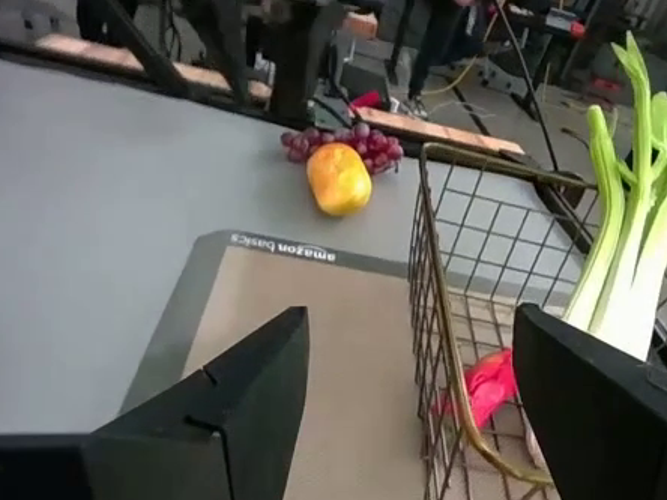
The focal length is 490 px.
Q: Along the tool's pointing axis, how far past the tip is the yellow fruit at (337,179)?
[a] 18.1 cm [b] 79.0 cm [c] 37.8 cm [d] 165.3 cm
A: c
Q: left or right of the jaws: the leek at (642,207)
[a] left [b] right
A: b
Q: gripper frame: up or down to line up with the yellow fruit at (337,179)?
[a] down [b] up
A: a
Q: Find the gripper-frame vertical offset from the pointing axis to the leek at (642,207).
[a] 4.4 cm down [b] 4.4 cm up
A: a
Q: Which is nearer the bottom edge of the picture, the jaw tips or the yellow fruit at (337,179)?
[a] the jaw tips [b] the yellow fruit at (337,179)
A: a
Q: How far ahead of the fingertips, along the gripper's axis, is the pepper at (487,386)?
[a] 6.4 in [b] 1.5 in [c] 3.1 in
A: a
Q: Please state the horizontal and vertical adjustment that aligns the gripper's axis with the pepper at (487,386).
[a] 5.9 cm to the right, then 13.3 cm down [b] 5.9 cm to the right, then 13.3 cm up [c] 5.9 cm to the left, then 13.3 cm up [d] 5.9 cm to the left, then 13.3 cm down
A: a
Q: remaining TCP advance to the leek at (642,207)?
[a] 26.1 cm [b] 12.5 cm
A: a
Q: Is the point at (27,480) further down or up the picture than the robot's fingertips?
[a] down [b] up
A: a
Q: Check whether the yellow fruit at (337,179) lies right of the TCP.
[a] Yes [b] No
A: b
